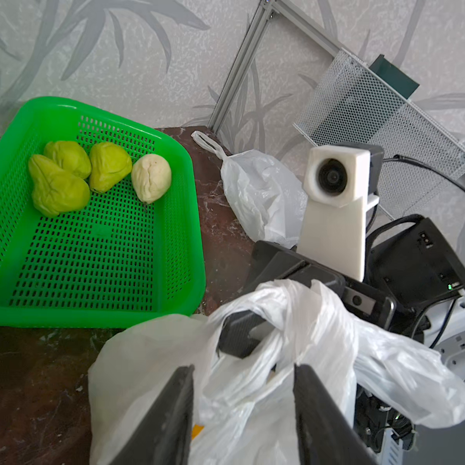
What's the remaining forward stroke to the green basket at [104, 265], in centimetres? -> Still 27.3 centimetres.
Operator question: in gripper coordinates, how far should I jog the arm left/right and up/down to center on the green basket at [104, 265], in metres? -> Aligning the claw with the green basket at [104, 265] in gripper coordinates takes 0.214 metres to the left and 0.137 metres down.
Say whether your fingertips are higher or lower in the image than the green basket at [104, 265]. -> In the image, the fingertips appear lower than the green basket at [104, 265].
